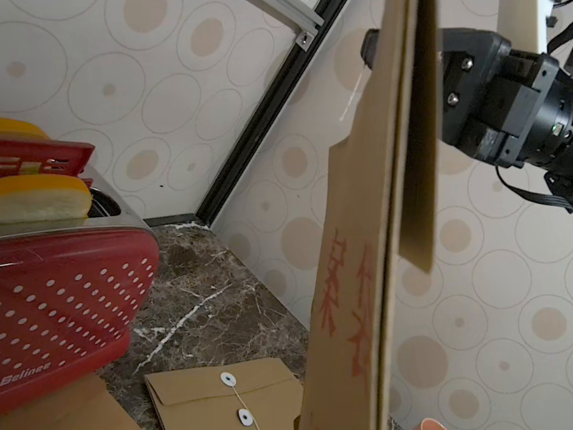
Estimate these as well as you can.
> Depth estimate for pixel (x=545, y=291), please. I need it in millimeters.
Somewhere near 665 millimeters.
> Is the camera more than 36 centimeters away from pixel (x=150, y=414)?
Yep.
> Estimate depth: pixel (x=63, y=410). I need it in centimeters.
I'd estimate 47.1 centimeters.
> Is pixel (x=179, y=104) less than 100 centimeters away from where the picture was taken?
Yep.
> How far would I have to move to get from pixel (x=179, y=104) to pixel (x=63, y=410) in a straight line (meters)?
Around 0.449 meters.
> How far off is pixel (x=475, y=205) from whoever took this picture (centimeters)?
Somewhere near 71.8 centimeters.
